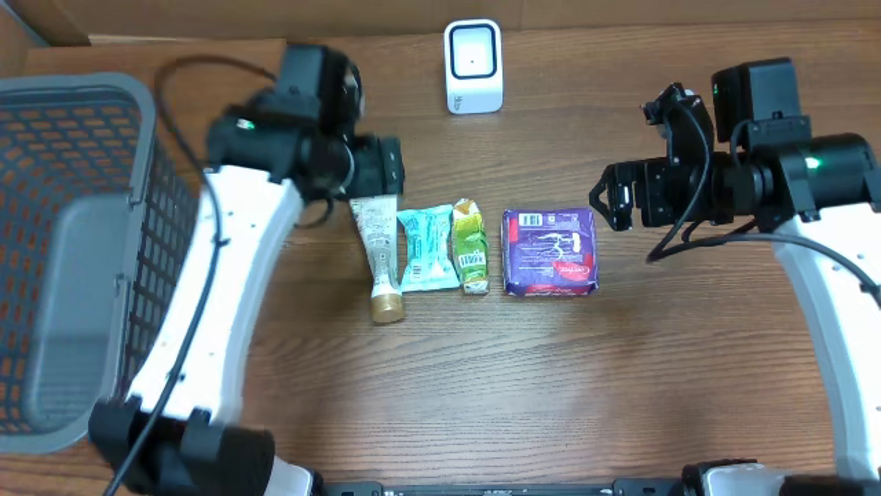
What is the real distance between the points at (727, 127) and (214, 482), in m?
0.482
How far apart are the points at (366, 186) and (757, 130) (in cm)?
36.1
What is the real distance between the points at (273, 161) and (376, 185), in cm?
19.0
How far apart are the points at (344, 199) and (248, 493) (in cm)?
30.5
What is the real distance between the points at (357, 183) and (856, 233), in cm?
43.5
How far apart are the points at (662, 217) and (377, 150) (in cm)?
29.0
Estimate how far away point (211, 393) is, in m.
0.410
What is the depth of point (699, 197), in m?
0.570
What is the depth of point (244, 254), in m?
0.444
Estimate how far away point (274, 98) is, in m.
0.533
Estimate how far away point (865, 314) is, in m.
0.408
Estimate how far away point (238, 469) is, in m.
0.426
